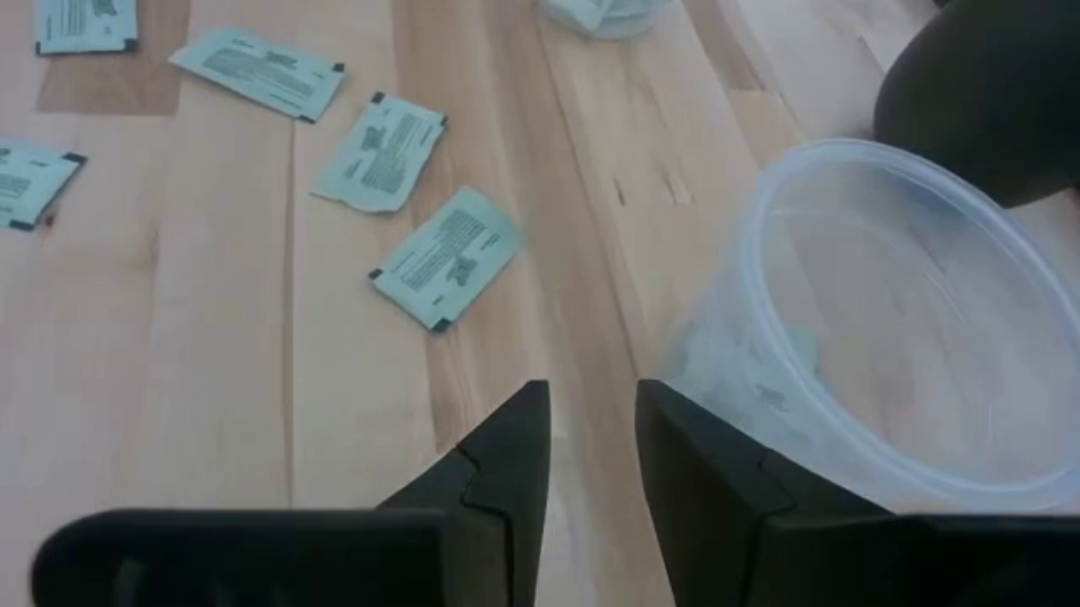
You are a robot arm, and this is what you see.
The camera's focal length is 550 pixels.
The maximum extent of the green-and-white Stevia sachet near (x=287, y=78) is roughly seven centimetres.
From the viewpoint of this photo, the green-and-white Stevia sachet near (x=287, y=78) is twenty-four centimetres away.
